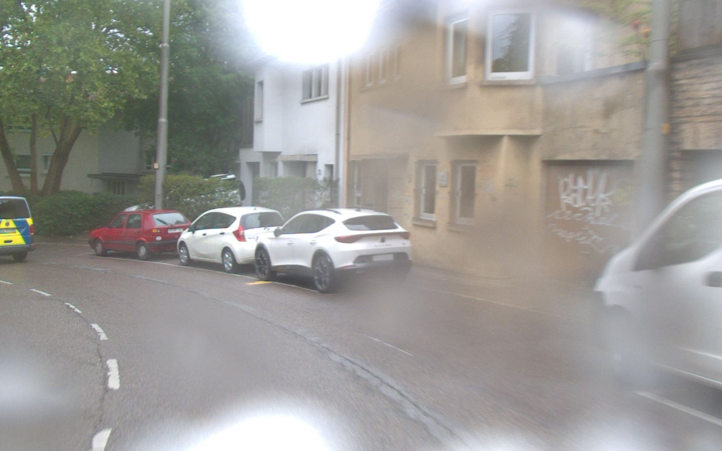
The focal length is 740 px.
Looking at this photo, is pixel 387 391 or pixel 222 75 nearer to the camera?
pixel 387 391

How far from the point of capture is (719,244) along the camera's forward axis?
5.74m

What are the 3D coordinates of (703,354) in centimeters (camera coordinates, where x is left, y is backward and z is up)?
(-267, -586, -96)

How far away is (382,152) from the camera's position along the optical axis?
19.9 metres

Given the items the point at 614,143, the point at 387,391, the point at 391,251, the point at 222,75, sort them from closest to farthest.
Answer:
the point at 387,391 → the point at 614,143 → the point at 391,251 → the point at 222,75

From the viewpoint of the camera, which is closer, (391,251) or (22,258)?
(391,251)

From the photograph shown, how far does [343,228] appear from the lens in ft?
45.3

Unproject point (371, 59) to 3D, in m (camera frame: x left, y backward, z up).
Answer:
(-0.30, -20.97, 4.48)

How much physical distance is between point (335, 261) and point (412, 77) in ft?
21.1

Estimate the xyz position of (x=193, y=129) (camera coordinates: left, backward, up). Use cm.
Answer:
(820, -3599, 448)

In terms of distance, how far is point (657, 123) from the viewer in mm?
11307

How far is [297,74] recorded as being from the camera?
25740 millimetres

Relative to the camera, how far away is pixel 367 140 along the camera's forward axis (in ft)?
67.8

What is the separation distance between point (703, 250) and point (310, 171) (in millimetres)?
18502

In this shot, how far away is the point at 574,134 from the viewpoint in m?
13.6

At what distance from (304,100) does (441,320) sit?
1590 centimetres

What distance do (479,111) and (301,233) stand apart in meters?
4.23

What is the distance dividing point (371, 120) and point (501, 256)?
6.94 meters

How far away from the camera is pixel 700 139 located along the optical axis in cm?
1103

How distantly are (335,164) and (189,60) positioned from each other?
14.2m

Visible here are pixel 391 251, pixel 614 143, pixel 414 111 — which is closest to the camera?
pixel 614 143

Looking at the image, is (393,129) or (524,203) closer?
(524,203)

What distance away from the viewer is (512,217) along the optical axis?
14.8 m
